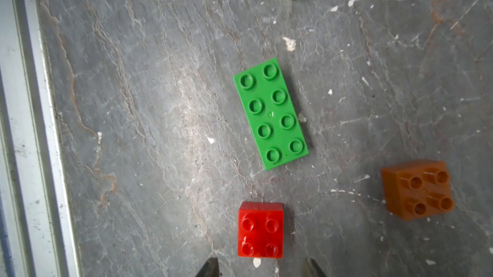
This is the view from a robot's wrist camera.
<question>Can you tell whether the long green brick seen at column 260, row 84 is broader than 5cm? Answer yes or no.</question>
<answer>No.</answer>
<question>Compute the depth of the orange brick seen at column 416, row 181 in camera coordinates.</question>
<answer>Around 12.4cm.</answer>
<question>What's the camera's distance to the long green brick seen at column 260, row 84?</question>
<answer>Around 12.7cm.</answer>
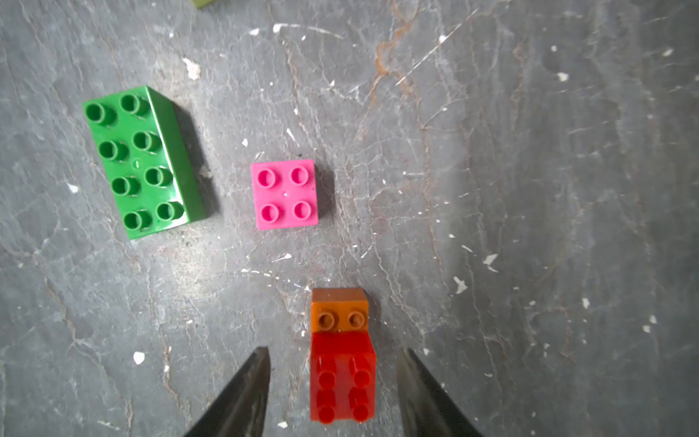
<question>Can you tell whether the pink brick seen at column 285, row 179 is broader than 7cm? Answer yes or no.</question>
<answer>No.</answer>
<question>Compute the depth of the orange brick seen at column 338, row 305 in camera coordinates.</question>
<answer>Around 13.3cm.</answer>
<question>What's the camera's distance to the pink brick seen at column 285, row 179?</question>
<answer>Around 12.5cm.</answer>
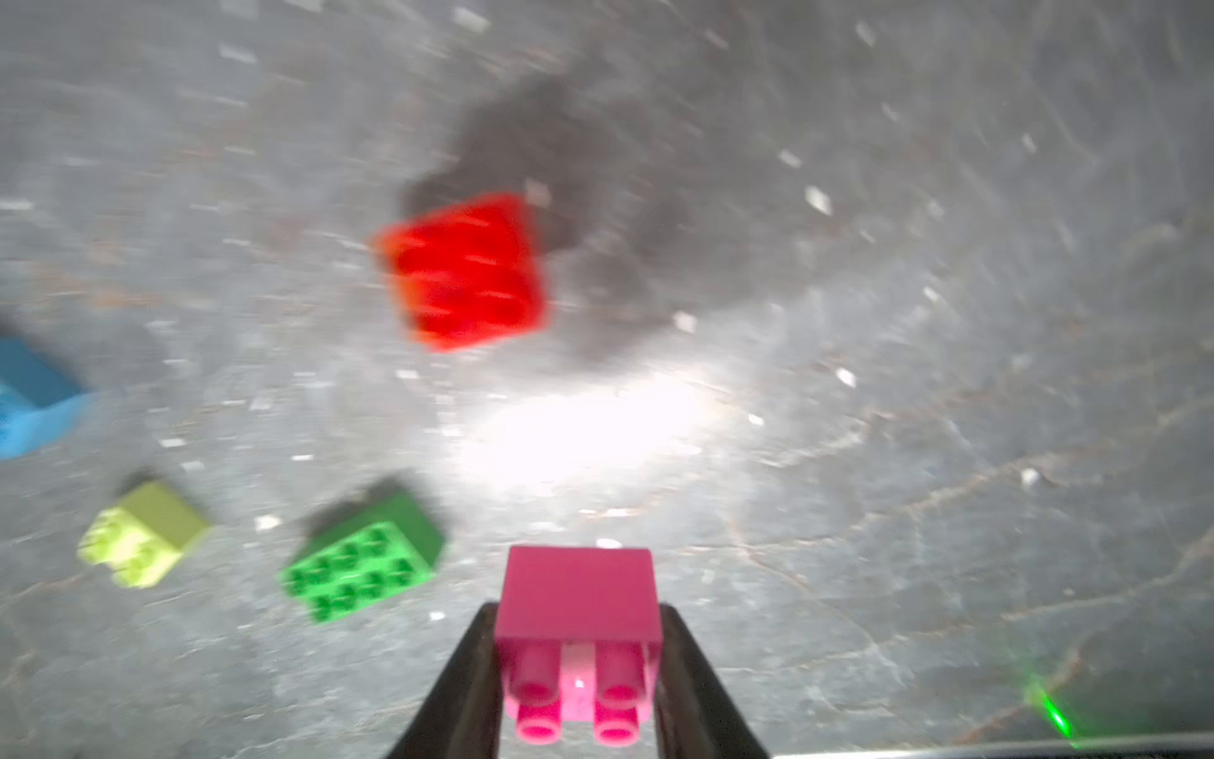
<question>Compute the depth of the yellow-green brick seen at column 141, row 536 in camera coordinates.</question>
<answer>Around 18.4cm.</answer>
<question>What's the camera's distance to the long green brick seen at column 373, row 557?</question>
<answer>Around 17.2cm.</answer>
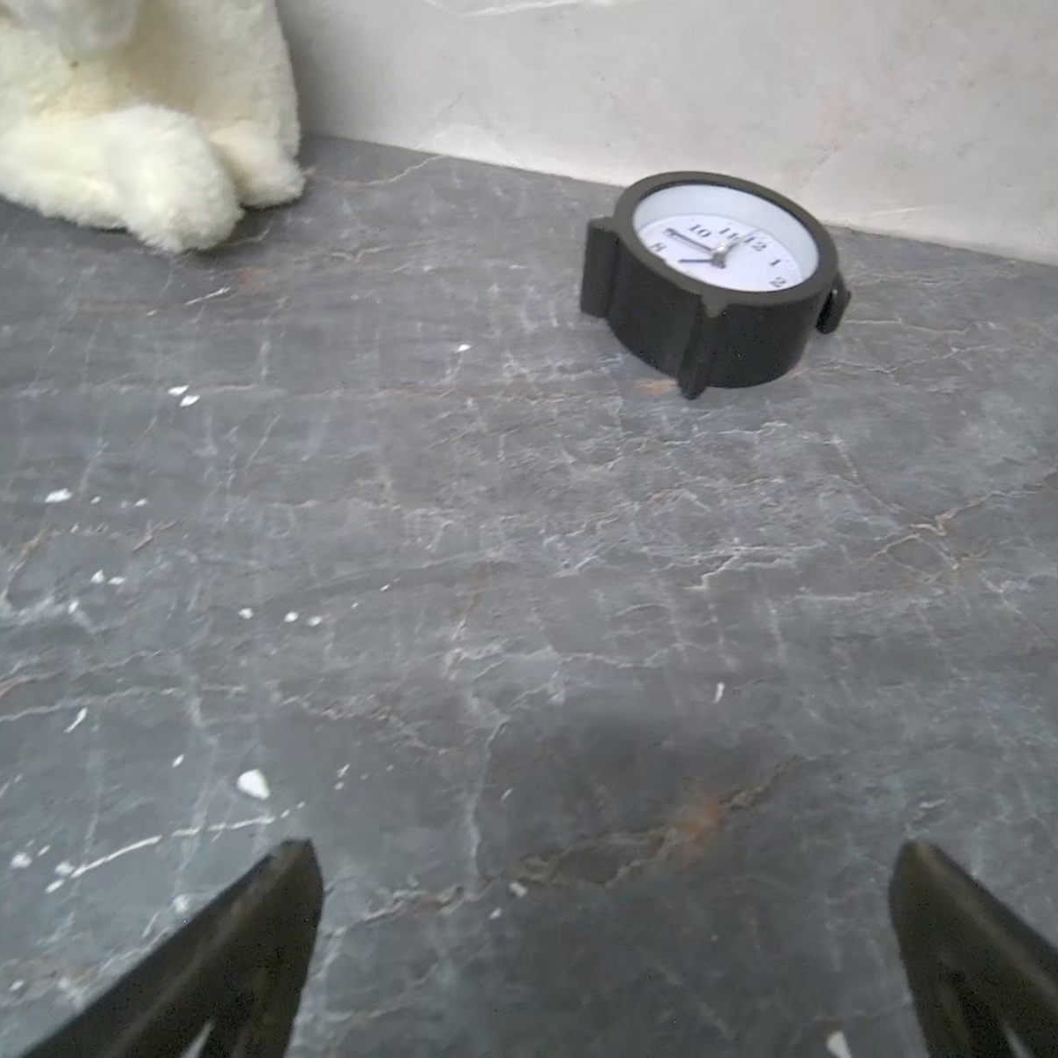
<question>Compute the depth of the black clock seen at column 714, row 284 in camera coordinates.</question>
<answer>Around 26.0cm.</answer>
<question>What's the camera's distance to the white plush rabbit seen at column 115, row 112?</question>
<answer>Around 24.5cm.</answer>
